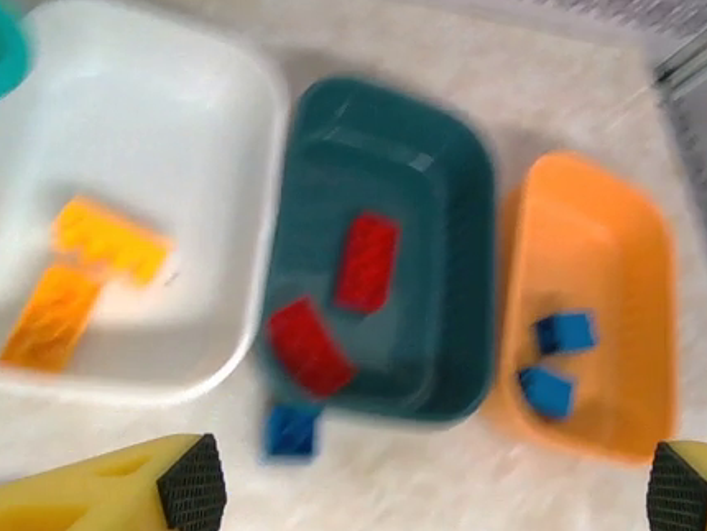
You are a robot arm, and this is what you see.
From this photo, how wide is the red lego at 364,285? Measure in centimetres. Best guess: 3.7cm.
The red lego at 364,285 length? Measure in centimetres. 7.5cm, roughly.
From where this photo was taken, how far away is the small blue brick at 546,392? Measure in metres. Around 0.492m.
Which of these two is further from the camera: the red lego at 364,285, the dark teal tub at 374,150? The dark teal tub is further.
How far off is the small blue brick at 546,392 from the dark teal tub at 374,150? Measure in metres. It comes to 0.238m.
